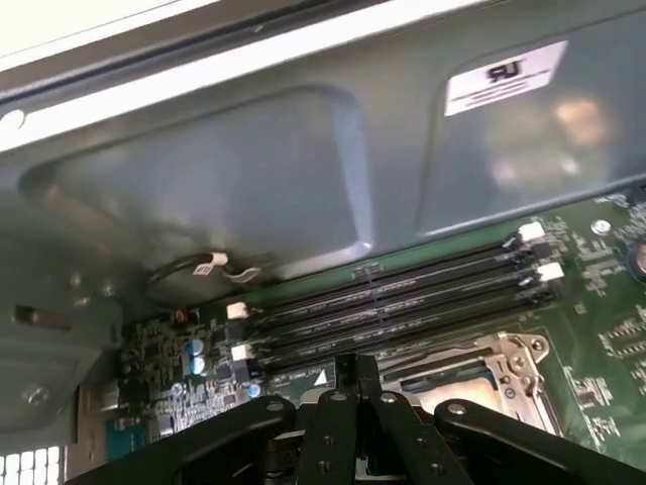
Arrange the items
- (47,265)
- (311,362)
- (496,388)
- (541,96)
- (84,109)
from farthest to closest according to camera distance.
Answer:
(311,362) > (496,388) > (47,265) > (541,96) > (84,109)

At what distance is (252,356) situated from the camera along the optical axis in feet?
0.617

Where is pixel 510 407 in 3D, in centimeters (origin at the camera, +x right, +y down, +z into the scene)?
(8.0, 6.9, 17.0)

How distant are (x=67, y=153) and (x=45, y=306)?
0.240 ft

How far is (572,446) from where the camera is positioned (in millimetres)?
89

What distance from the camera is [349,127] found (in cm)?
11.3

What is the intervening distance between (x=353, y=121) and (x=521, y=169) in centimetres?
8.6

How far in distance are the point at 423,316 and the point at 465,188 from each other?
0.067 metres

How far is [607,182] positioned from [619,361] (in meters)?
0.085

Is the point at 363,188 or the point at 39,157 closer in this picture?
the point at 39,157

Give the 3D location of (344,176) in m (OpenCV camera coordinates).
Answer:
(0.007, -0.025, 0.139)

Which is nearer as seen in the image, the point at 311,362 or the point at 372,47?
the point at 372,47

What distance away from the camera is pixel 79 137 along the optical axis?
90mm

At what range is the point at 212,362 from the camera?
20.5cm

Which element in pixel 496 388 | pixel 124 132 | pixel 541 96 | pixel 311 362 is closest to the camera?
pixel 124 132

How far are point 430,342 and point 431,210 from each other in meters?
0.063

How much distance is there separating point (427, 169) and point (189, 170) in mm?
80

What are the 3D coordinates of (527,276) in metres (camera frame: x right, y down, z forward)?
(0.096, 0.014, 0.186)

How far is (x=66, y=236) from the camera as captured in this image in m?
0.129

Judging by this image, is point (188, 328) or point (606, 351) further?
point (188, 328)

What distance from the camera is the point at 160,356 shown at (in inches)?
8.29

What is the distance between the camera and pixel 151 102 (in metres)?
0.073

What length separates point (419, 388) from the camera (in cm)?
17.9
